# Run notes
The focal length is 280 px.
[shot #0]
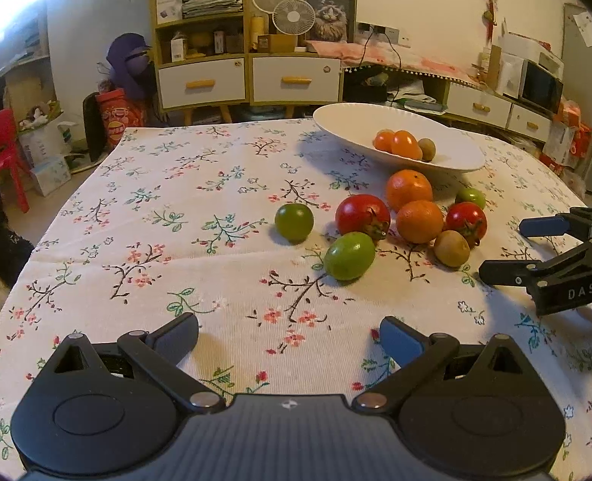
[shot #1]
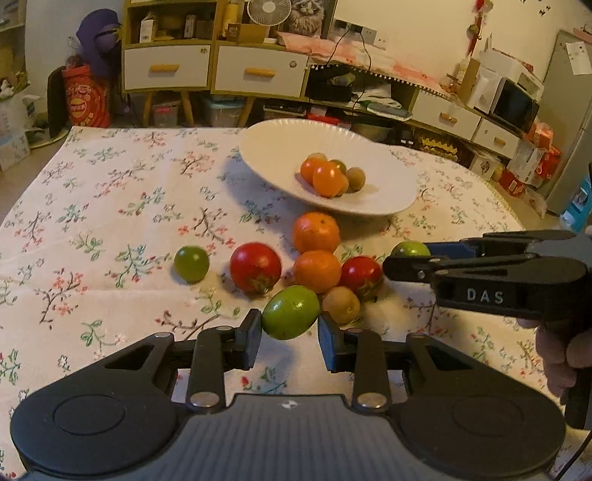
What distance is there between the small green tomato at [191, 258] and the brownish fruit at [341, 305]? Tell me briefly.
Best guess: 116 mm.
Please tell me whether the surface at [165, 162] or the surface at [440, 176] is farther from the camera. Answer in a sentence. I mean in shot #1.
The surface at [440, 176] is the more distant one.
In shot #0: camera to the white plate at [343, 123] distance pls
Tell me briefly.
Somewhere near 342 mm.
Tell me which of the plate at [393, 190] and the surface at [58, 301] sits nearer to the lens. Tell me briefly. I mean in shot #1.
the surface at [58, 301]
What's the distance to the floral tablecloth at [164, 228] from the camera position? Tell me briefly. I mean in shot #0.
213 mm or so.
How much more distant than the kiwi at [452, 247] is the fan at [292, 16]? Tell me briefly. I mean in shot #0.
By about 775 mm.
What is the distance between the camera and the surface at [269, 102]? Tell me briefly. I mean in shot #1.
Maybe 1142 mm.
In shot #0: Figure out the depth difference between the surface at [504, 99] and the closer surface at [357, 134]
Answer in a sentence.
I'd say 751 mm.
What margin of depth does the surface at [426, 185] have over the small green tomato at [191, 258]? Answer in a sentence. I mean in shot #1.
The surface at [426, 185] is farther by 208 mm.
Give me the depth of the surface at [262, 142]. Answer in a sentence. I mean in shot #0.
I'd say 340 mm.
